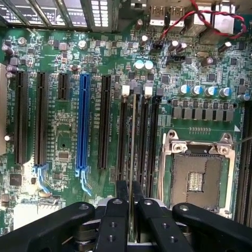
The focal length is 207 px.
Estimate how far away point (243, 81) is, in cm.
20.3
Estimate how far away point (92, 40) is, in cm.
19.8
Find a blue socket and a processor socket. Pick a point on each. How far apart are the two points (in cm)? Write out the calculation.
Blue socket: at (84, 123), depth ≈ 19.3 cm
Processor socket: at (198, 176), depth ≈ 20.8 cm
Offset in the image plane ≈ 12.5 cm
Depth offset = 20.8 − 19.3 = 1.5 cm
Distance = √(offset in the image plane² + depth offset²) = √(12.5² + 1.5²) = 12.6 cm
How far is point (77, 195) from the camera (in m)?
0.21
